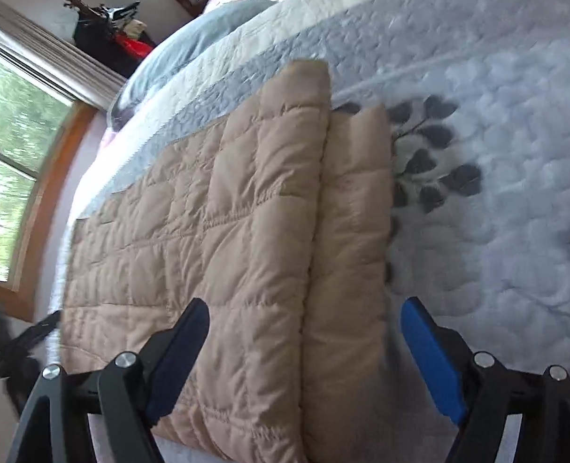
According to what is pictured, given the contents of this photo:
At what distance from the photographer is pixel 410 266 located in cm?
13.8

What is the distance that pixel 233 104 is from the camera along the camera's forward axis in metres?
0.296

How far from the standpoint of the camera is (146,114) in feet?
1.767

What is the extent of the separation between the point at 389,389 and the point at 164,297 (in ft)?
0.553

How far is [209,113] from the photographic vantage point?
0.324 m

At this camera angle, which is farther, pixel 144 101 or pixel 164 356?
pixel 144 101

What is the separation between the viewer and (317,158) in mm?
148

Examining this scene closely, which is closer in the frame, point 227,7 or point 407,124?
point 407,124

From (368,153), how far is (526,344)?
0.417 ft

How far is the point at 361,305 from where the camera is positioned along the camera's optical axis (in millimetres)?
124

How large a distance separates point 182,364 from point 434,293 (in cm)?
11.7

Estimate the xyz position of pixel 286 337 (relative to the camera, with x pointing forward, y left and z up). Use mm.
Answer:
(117, 0, -45)

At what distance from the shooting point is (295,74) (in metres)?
0.173

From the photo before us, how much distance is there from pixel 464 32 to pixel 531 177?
0.138 metres

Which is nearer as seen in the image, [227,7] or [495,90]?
[495,90]

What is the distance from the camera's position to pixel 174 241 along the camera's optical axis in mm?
212

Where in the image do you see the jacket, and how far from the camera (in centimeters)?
[221,240], 17.5 centimeters

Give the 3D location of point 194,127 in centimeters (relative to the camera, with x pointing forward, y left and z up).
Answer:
(33.4, 11.6, 12.9)
